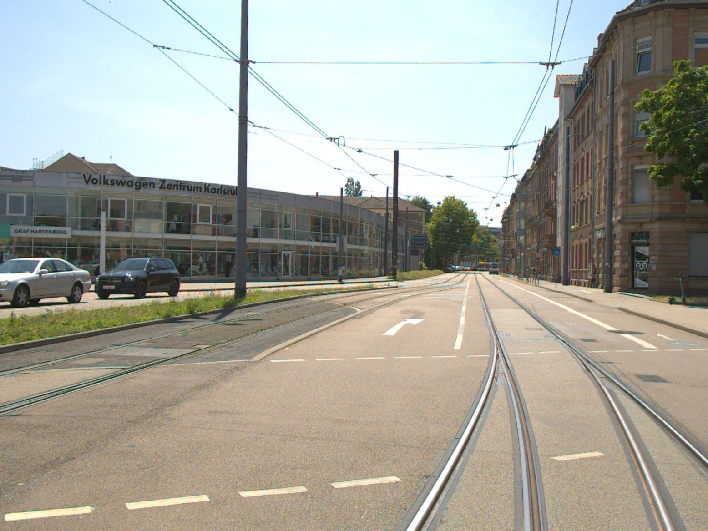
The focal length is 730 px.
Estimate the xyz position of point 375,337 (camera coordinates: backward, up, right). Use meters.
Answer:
(-15.31, -1.43, 0.45)

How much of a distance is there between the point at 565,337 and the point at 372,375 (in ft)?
26.6

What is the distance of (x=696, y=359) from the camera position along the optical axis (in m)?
13.6

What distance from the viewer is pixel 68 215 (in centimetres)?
5229

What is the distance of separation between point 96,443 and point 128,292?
24.2 metres

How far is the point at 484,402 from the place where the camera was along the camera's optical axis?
8.63m

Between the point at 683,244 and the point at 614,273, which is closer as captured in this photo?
the point at 683,244

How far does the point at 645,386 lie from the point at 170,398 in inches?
248

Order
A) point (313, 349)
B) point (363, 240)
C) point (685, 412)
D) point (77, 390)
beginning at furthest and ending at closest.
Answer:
point (363, 240) → point (313, 349) → point (77, 390) → point (685, 412)

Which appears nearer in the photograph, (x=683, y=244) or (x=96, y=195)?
(x=683, y=244)

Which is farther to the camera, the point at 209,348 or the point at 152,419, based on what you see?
the point at 209,348

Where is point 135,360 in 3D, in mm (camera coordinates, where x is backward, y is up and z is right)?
(-11238, -1372, -3294)

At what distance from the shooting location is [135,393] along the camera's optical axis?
8.42 m

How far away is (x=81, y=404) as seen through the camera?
7746 millimetres

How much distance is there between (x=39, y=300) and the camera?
78.4ft

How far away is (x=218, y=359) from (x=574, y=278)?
180 feet

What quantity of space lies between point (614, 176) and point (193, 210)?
1203 inches

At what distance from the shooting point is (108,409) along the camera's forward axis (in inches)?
294

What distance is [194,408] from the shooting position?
306 inches

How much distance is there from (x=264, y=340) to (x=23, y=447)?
8781 mm

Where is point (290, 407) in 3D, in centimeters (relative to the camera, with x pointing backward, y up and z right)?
(-796, -146, -68)

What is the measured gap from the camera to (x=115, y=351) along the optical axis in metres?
12.5

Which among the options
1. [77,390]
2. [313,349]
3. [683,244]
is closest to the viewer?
[77,390]
